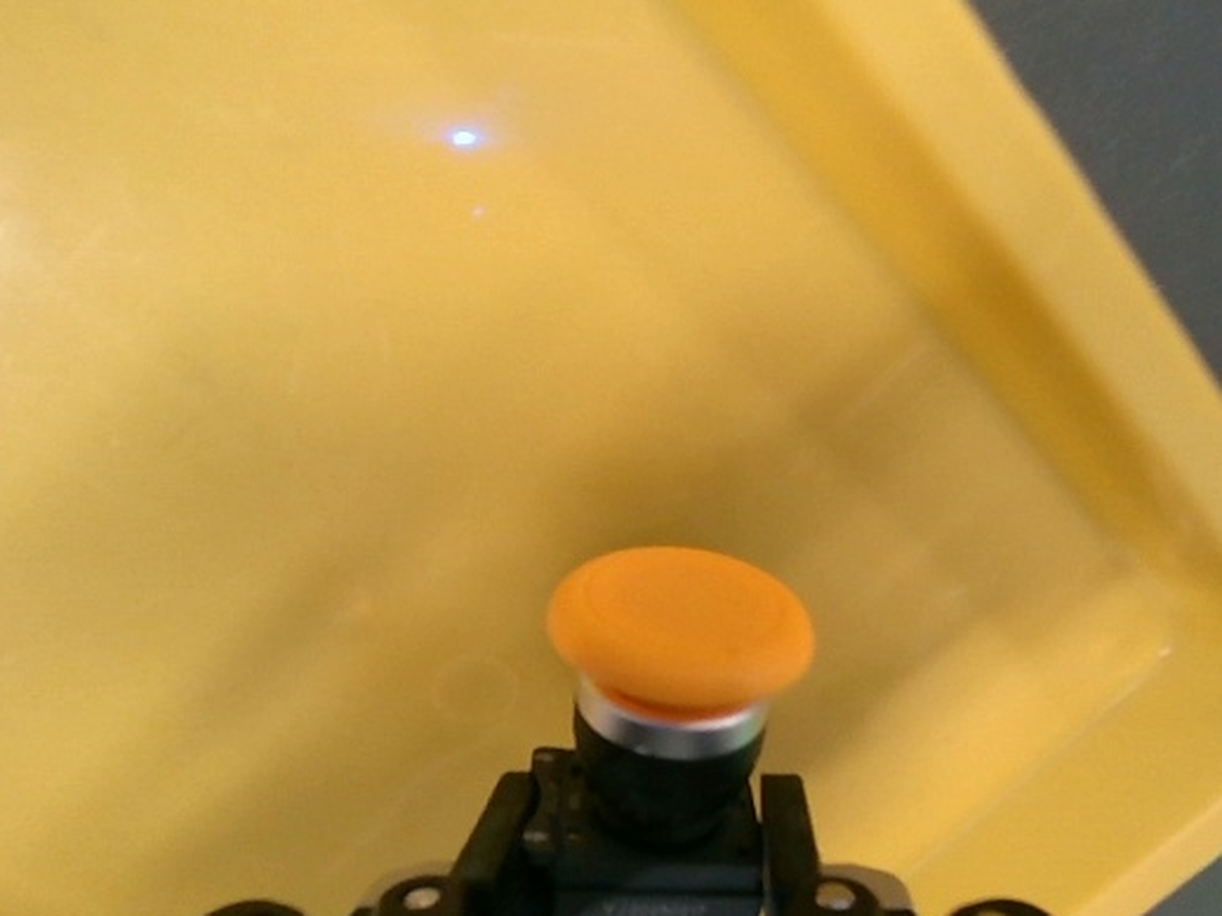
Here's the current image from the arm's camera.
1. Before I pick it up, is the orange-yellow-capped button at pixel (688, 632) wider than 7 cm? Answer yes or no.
no
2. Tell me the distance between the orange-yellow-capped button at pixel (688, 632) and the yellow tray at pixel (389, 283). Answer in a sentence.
The orange-yellow-capped button at pixel (688, 632) and the yellow tray at pixel (389, 283) sit about 7.3 cm from each other.
